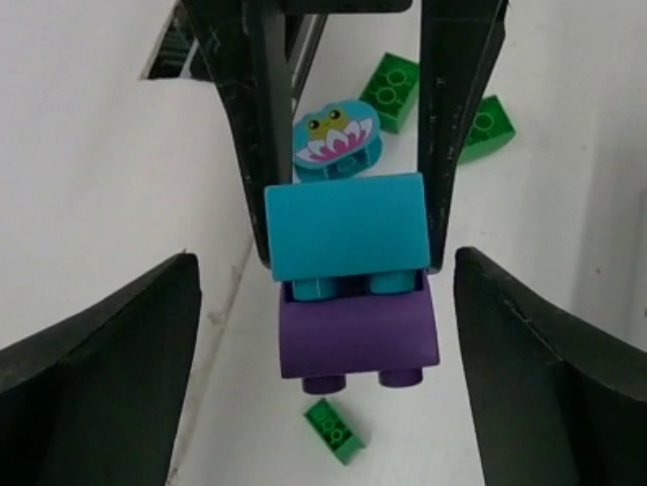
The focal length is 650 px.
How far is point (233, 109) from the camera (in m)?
0.144
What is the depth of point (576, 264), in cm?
39.2
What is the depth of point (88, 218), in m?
0.437
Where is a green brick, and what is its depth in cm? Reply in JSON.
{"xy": [337, 434], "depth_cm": 35.1}
